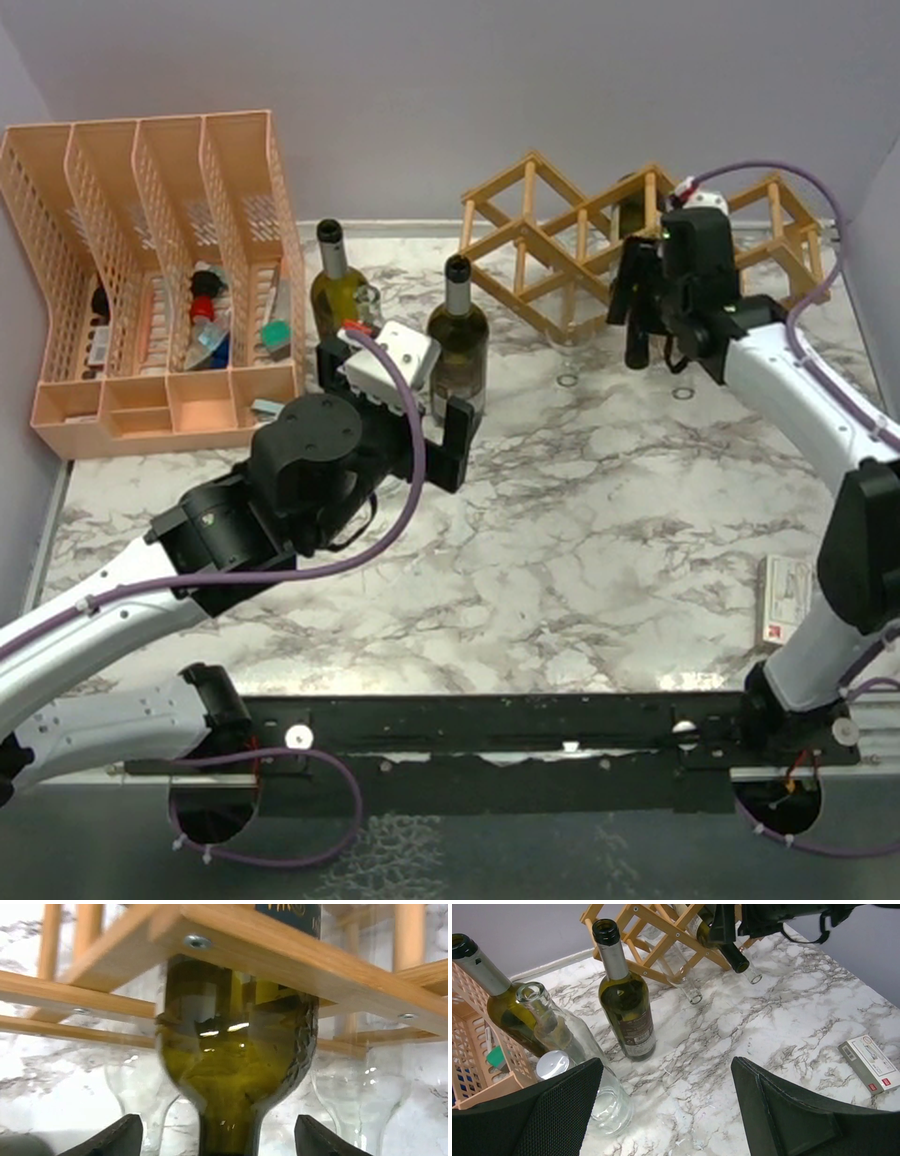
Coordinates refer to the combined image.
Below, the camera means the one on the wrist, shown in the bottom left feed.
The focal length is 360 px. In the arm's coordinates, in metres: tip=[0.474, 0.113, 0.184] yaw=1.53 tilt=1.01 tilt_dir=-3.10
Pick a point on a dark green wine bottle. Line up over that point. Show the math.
Dark green wine bottle: at (235, 1055)
Where the gripper would land: (219, 1122)
Offset right in the picture ≈ 0.009 m
Offset up in the picture ≈ 0.026 m
Picture right, in the arm's axes = (cos(yaw), sin(yaw)) = (cos(1.53), sin(1.53)) = (0.041, 0.999)
Picture up, in the arm's axes = (-sin(yaw), cos(yaw)) = (-0.999, 0.041)
Move = offset right · picture right + offset up · picture up = 0.009 · (0.041, 0.999) + 0.026 · (-0.999, 0.041) = (-0.026, 0.010) m
Goal = tip + move = (0.474, 0.113) + (-0.026, 0.010) = (0.448, 0.123) m
Distance to move = √((-0.026)² + 0.010²) = 0.028 m
Lined up before the move (within 0.02 m)? 0.028 ≥ 0.02, so no
